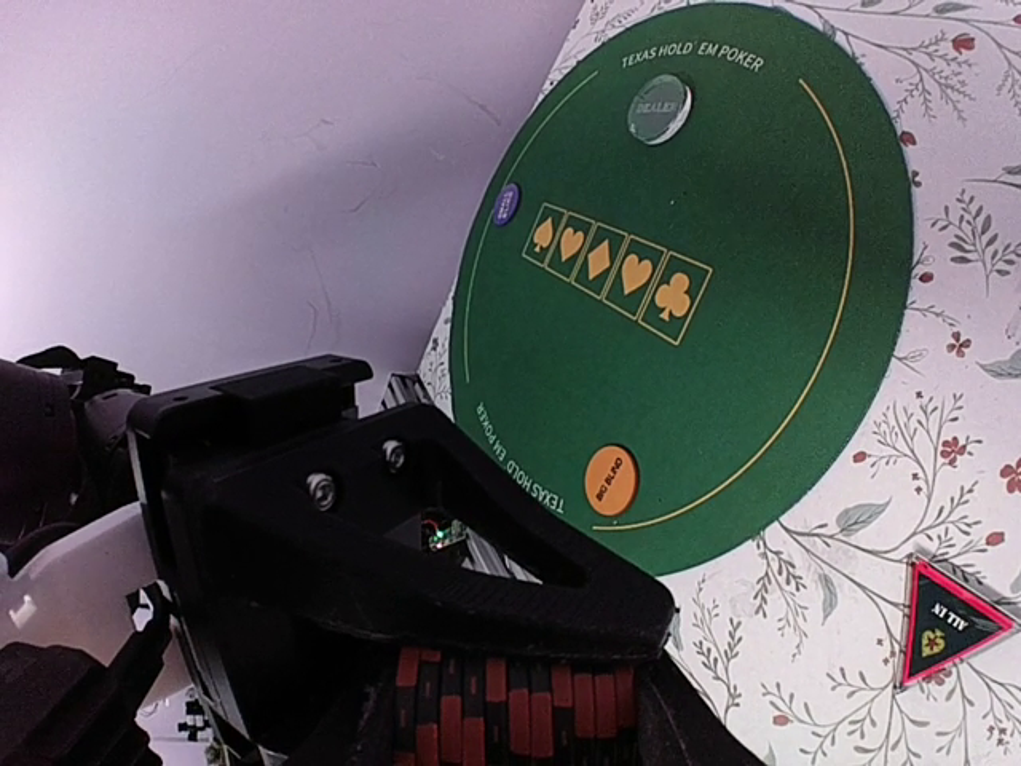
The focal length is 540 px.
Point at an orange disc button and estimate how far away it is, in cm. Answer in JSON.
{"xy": [611, 474], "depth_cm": 37.2}
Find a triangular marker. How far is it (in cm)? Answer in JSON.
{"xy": [951, 623], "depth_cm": 17.1}
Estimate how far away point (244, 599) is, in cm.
8.5
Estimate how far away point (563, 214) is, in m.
0.473
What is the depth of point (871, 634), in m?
0.205
